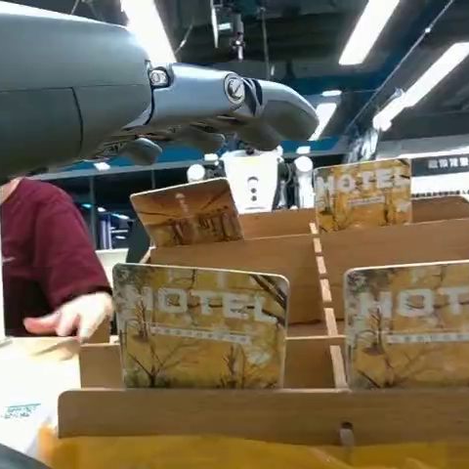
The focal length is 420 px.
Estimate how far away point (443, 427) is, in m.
0.108
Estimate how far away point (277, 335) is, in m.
0.115
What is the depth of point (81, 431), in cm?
12.9
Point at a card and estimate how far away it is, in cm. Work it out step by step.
Location: (200, 317)
Edge pixels: (119, 325), (286, 327)
Apparent size = √((286 - 119)² + (327 - 325)²) = 167 px
True size ≈ 4.9 cm
Distance from the camera = focal length × true size / apparent size = 420 × 4.9 / 167 = 12.3 cm
